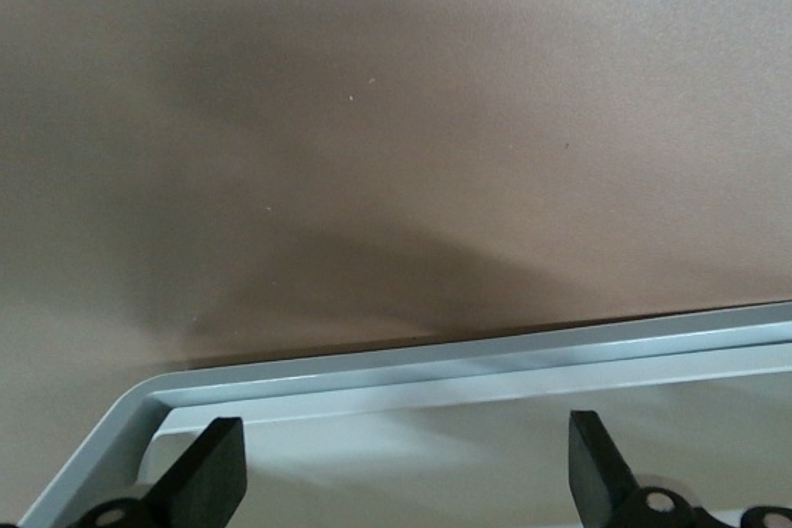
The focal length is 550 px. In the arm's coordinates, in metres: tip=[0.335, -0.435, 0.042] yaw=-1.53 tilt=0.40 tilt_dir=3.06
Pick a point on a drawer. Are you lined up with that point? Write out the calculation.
Drawer: pixel (484, 369)
Where the gripper would land: (423, 323)
Gap right in the image ≈ 0.023 m
Gap up in the image ≈ -0.006 m
Image right, in the arm's axes = (cos(yaw), sin(yaw)) = (cos(-1.53), sin(-1.53)) = (0.041, -0.999)
Image up, in the arm's axes = (-sin(yaw), cos(yaw)) = (0.999, 0.041)
Move = gap right · image right + gap up · image up = 0.023 · (0.041, -0.999) + (-0.006) · (0.999, 0.041) = (-0.005, -0.023) m
Target = tip + move = (0.335, -0.435) + (-0.005, -0.023) = (0.330, -0.458) m
Distance to move = √((-0.005)² + (-0.023)²) = 0.024 m
Lined up (within 0.02 m)? 0.024 ≥ 0.02, so no
